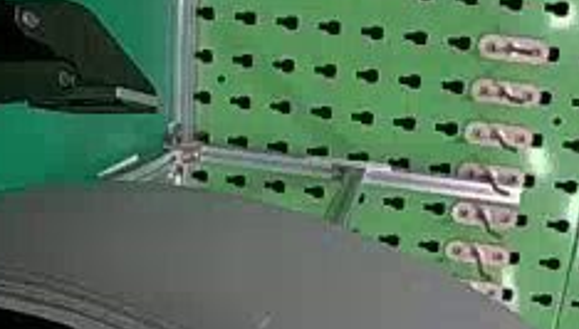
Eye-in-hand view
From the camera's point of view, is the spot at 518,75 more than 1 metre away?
no
